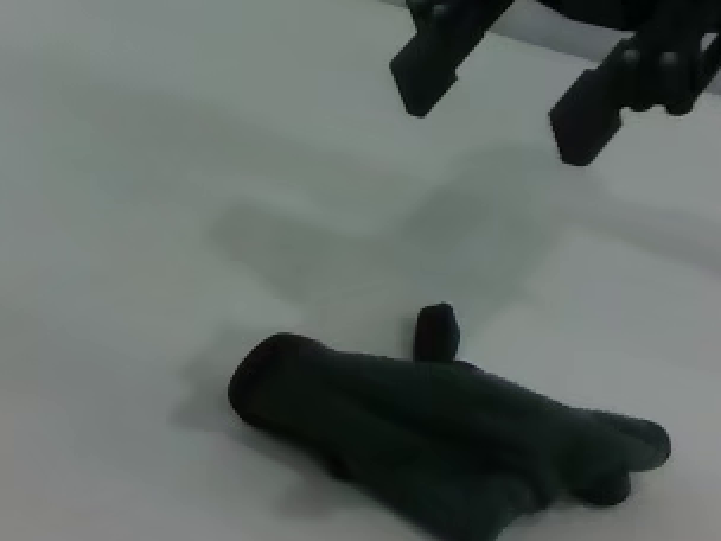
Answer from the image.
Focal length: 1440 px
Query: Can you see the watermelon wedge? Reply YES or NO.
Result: NO.
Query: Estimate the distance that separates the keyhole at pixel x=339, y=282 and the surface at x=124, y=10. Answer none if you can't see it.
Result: none
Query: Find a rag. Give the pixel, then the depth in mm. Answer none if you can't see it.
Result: x=447, y=430, 495 mm
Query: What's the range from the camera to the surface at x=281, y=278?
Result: 602 mm.
